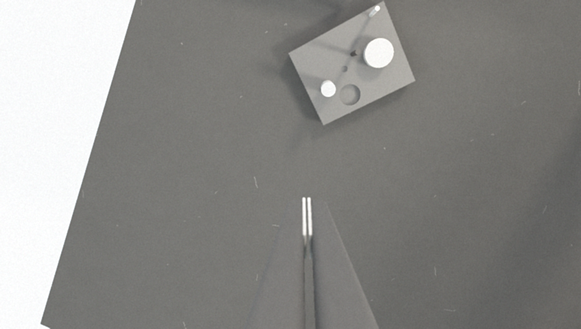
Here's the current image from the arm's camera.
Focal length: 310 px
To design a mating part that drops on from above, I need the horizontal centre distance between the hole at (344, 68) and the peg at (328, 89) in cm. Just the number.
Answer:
3.1
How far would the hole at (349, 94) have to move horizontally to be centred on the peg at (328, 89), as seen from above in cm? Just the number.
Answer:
3.2
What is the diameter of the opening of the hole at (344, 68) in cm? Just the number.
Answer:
0.8
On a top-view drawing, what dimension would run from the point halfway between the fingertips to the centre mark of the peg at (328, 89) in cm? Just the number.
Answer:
2.1
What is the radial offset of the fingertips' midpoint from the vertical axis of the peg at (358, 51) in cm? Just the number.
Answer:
7.2
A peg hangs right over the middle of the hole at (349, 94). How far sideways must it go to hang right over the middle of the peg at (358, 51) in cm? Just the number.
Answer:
5.0
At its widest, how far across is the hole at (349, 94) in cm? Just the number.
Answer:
2.7
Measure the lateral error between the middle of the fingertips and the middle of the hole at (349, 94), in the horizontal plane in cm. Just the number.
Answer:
4.4
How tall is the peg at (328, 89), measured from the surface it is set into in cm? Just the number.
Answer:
5.5
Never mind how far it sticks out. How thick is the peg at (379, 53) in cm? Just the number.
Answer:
3.3
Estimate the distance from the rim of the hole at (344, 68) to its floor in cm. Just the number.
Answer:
0.3
